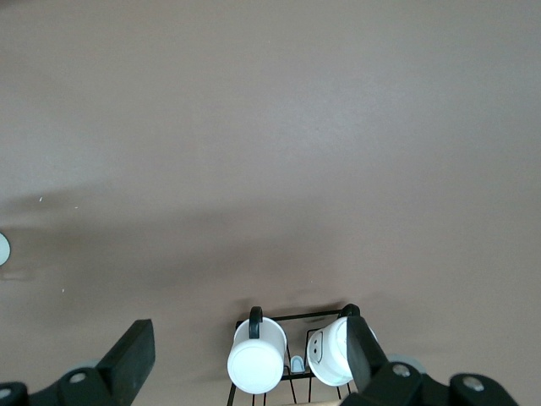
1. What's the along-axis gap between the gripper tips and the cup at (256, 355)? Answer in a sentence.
In the gripper's forward direction, the gap from the tips to the cup at (256, 355) measures 30.1 centimeters.
